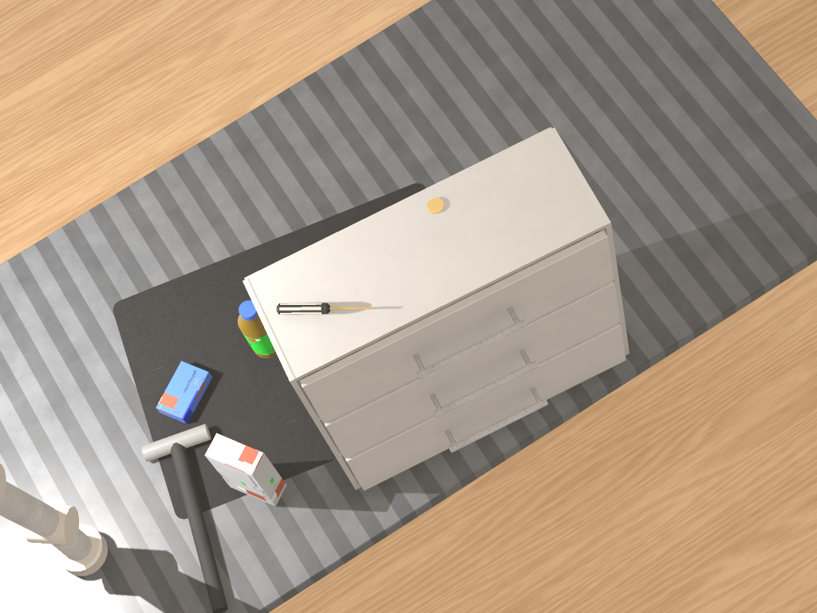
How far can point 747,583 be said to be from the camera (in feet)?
11.03

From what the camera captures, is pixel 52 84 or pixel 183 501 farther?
pixel 52 84

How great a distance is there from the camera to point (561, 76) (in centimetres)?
308.4

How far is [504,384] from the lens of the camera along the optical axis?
2.71m

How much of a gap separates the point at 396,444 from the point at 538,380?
242mm

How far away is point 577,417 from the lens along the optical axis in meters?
3.56

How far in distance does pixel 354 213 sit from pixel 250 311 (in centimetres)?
30.7

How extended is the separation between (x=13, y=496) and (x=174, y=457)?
0.40 m

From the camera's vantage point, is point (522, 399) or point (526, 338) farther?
point (522, 399)

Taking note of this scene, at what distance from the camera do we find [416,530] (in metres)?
3.52

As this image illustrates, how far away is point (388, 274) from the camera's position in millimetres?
2459

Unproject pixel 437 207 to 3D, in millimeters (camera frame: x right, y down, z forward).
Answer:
(41, -139, 2487)

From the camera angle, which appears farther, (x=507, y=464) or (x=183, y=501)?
(x=507, y=464)

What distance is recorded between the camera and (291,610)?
3491 mm

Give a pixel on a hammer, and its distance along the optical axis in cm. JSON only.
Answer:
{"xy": [192, 504], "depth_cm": 284.3}

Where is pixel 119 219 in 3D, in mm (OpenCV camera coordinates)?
(-505, -153, 3115)

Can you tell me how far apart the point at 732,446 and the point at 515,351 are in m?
1.00

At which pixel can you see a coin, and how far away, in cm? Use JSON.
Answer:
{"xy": [436, 205], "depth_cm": 248.8}

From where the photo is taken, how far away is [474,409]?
2.74 metres
